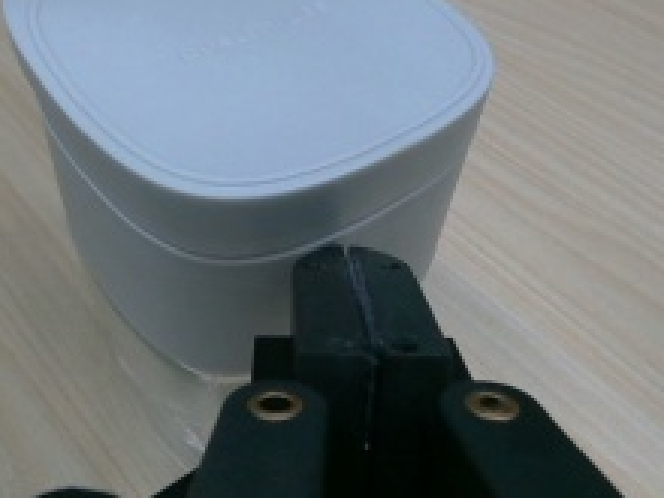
depth of the point at (140,363) (millimeters):
195
the point at (236,448) distance to camera (millimeters):
63
the point at (194,22)-the point at (113,396) closer to camera:
point at (194,22)
